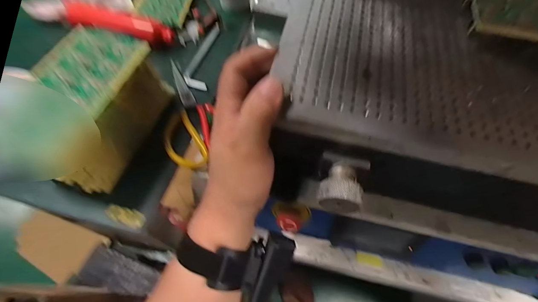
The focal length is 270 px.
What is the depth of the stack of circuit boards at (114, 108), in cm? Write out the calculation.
Edge pixels: (99, 29), (99, 192)
Physical size ~ 20.6 cm
Size in pixels = 192 - 29 = 163 px
Distance from the camera = focal length * physical size / size in pixels = 270 * 20.6 / 163 = 34.1 cm
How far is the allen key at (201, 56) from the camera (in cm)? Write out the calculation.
Edge pixels: (217, 22), (202, 91)
Physical size ~ 12.3 cm
Size in pixels = sqrt((217 - 202)**2 + (91 - 22)**2) = 71 px
Distance from the camera = focal length * physical size / size in pixels = 270 * 12.3 / 71 = 46.8 cm
